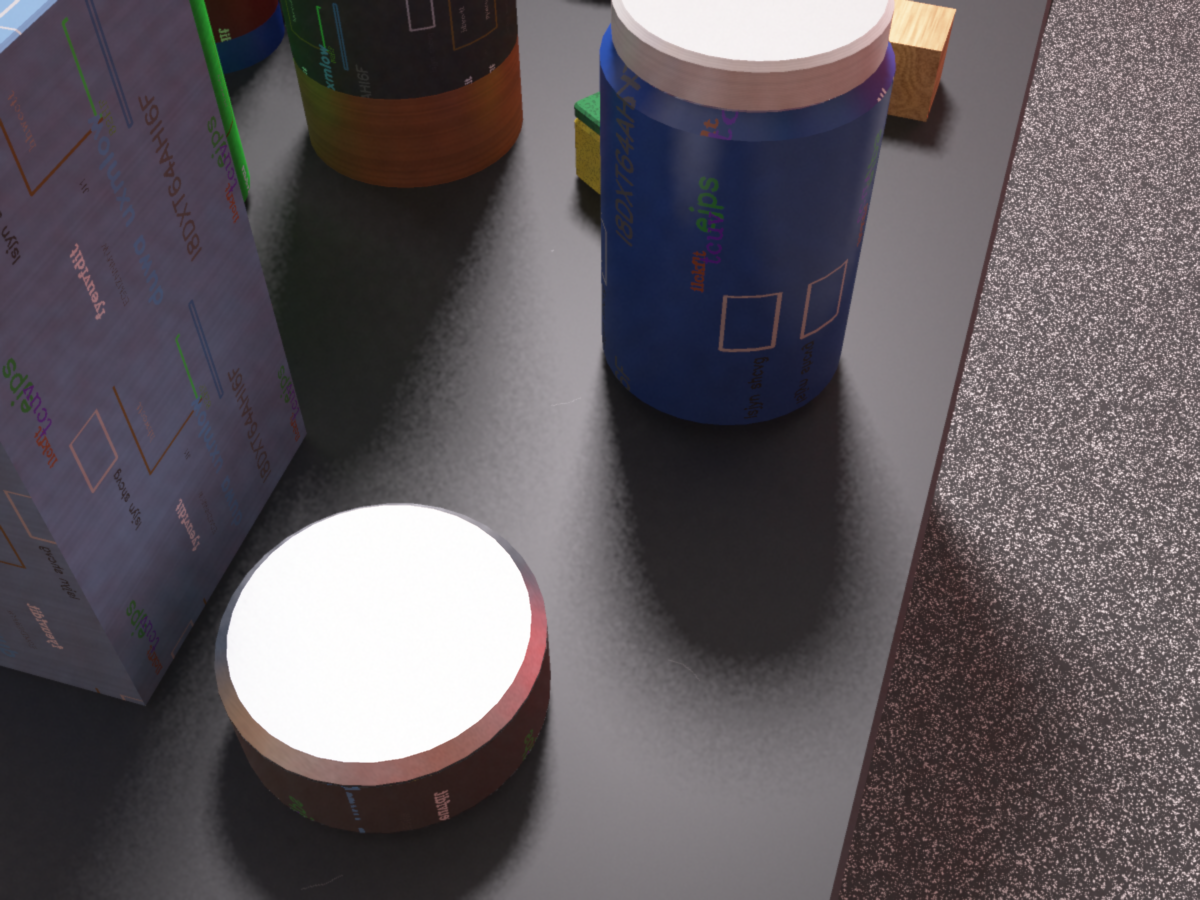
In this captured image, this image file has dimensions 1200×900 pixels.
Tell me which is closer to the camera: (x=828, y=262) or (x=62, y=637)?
(x=62, y=637)

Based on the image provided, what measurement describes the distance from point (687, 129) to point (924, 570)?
1138 mm

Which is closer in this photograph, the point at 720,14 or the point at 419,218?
the point at 720,14

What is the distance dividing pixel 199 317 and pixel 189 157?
43 mm

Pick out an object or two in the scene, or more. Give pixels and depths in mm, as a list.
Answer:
- jar (736, 195): 341 mm

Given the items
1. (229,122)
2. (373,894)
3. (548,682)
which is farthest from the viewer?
(229,122)

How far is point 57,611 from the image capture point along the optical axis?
322mm

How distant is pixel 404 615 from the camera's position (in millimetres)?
328

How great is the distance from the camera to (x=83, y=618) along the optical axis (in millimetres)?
320

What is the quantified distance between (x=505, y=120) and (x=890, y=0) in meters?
0.20

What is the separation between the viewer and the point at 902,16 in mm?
518

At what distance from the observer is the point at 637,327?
1.294 ft

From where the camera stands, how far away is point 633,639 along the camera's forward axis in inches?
14.34

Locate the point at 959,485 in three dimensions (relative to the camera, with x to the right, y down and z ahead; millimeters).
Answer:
(414, 41, 1475)

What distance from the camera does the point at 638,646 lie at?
14.28 inches

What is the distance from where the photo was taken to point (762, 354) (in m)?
0.39

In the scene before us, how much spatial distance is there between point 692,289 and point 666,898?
0.544 ft

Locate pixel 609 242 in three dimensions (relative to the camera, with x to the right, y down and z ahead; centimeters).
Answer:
(0.3, -6.3, 38.7)
